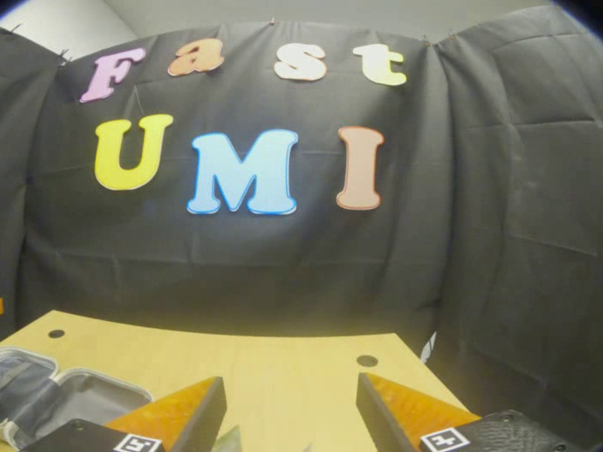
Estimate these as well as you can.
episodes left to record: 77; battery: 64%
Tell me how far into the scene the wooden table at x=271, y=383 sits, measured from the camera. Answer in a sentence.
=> The camera is separated from the wooden table at x=271, y=383 by 49.8 cm.
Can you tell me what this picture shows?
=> A robot gripper with orange and black fingers is over a light wooden table, with an open case at the left and a black curtain behind it decorated with colorful letters.
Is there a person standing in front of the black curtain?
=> No, nobody is there.
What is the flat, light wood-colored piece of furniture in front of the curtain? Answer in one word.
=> Table
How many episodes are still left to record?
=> 77 episodes
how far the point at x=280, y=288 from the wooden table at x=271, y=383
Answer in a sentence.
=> Going straight from the point at x=280, y=288 to the wooden table at x=271, y=383 covers 40.0 cm.
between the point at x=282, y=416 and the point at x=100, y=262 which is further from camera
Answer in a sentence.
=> In this photo, of the point at x=282, y=416 and the point at x=100, y=262, the more distant one is the point at x=100, y=262.
